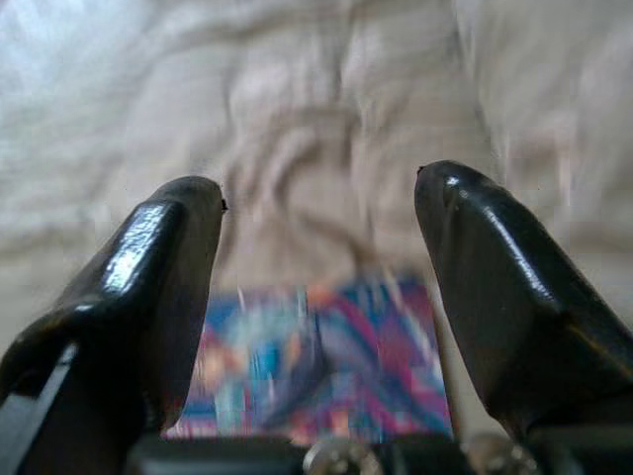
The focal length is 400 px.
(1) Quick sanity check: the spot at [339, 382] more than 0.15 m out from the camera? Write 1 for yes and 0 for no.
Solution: 1
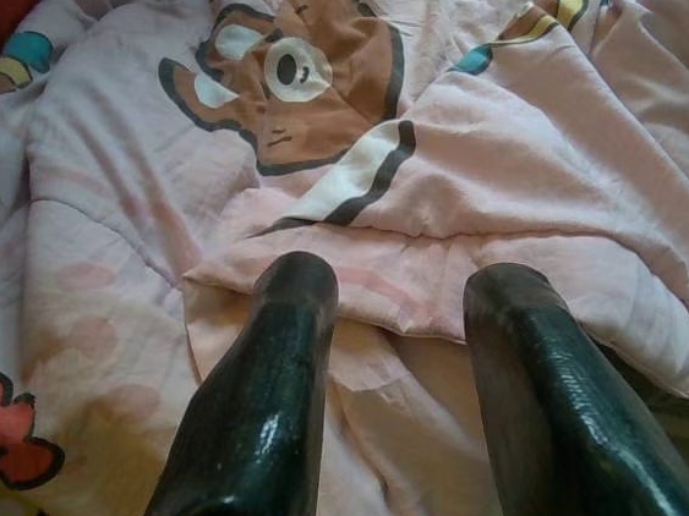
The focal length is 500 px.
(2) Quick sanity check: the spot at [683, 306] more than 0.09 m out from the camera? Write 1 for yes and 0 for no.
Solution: 1
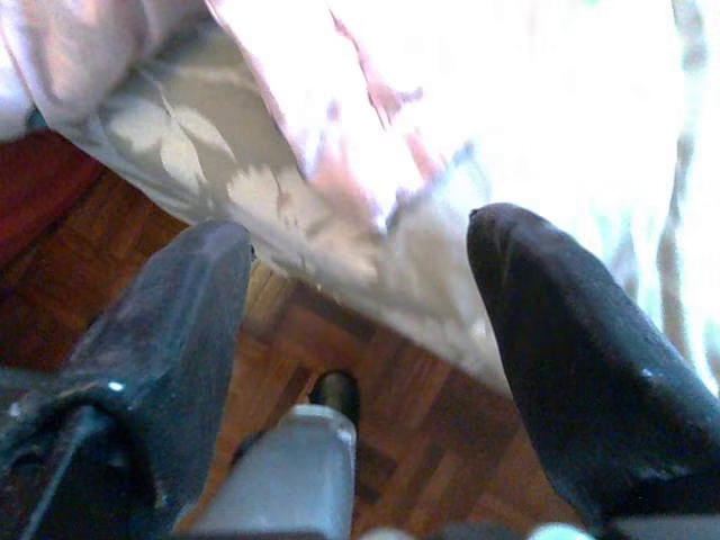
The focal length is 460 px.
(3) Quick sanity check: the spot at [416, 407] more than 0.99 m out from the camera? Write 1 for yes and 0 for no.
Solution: 0
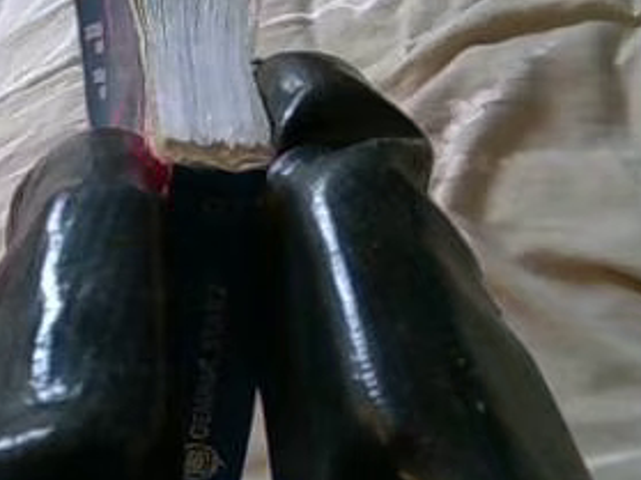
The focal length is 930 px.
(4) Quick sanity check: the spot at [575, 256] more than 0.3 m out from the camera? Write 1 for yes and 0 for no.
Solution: 1
